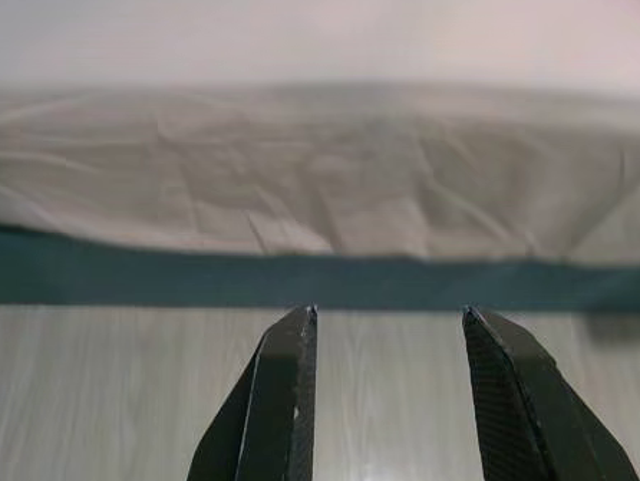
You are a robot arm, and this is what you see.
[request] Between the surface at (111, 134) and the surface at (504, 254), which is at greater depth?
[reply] I think the surface at (504, 254).
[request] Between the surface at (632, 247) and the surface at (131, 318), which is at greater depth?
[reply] I think the surface at (131, 318).
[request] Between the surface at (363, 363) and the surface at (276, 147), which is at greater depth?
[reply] I think the surface at (363, 363).
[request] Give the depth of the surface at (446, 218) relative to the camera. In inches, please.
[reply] Approximately 23.6 inches.
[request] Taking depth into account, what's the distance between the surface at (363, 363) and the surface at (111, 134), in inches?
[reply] roughly 19.2 inches
